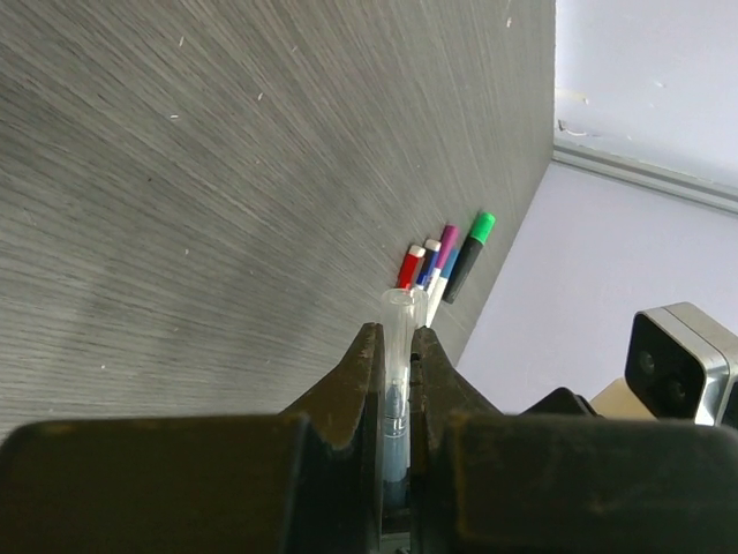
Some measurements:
1. Along the viewing direction, how far away is pixel 423,122? (Unit: centimetres) Round it. Just the number.
35
2. What distance separates pixel 424,172 from the camera? (Unit: centimetres) Round it. Just the number.
38
3. Tell me how far into the scene pixel 180,251 sits, measured from the camera. (Unit: centimetres) Round it. Just the number.
20
4. From where the camera stands, is pixel 684,124 or pixel 31,399 closer?
pixel 31,399
